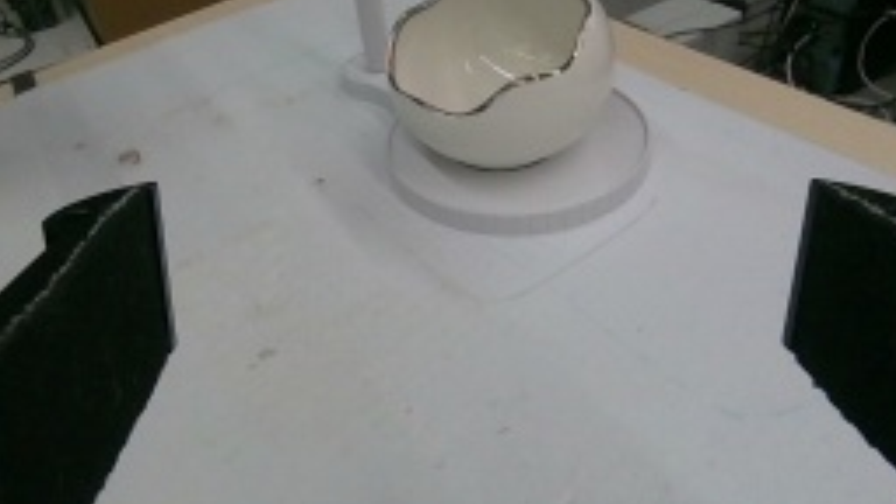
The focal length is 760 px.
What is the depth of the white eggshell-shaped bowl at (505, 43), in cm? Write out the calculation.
Real span ≈ 12.9 cm
Opposite edges: (390, 66), (610, 66)
Span in pixels = 610 - 390 = 220 px
Depth = focal length × real span / span in pixels = 760 × 12.9 / 220 = 44.6 cm
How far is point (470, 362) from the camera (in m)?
0.364
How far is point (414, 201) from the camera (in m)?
0.460
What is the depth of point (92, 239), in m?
0.081
